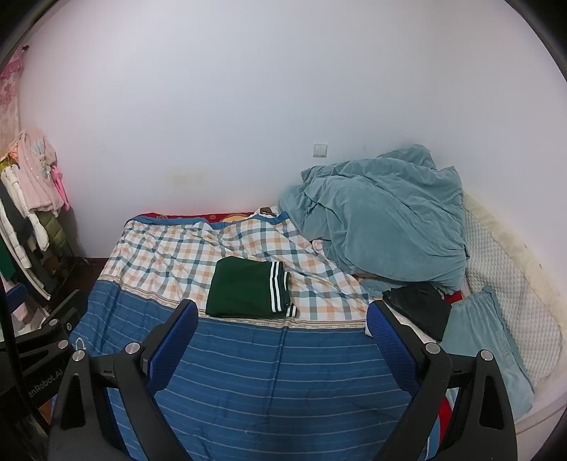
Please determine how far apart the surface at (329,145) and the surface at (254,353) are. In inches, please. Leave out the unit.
53.9

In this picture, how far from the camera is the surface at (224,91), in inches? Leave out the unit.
43.3

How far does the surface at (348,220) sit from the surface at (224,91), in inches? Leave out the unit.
42.9

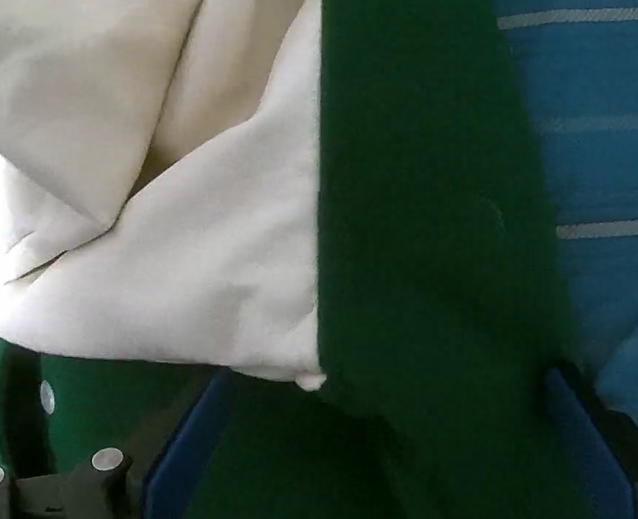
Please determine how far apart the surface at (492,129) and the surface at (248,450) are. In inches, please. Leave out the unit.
4.4

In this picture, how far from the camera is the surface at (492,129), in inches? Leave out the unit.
3.9

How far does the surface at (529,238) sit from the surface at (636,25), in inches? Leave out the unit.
3.0

